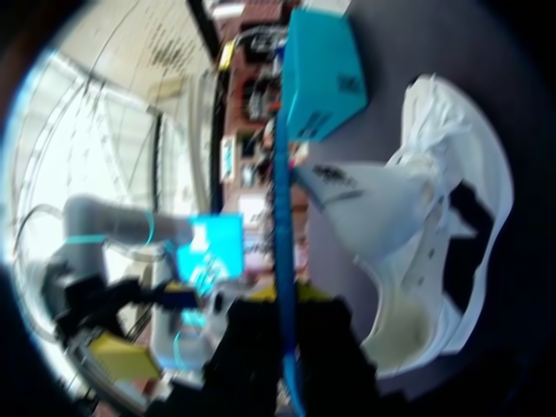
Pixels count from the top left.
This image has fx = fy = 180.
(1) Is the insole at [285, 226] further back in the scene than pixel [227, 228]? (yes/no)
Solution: No
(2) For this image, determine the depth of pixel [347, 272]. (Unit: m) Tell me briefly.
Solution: 0.434 m, roughly.
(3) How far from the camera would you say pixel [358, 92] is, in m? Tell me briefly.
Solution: About 0.275 m.
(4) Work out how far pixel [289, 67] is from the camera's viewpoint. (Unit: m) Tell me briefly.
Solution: I'd estimate 0.517 m.
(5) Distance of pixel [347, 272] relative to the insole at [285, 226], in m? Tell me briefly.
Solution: Around 0.409 m.
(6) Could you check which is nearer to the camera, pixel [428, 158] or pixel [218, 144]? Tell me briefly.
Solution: Going with pixel [428, 158].
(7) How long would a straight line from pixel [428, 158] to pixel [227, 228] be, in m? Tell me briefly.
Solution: approx 1.530 m
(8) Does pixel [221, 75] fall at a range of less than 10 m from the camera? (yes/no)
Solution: Yes
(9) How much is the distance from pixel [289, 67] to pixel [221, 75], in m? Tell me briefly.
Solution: Around 7.183 m.
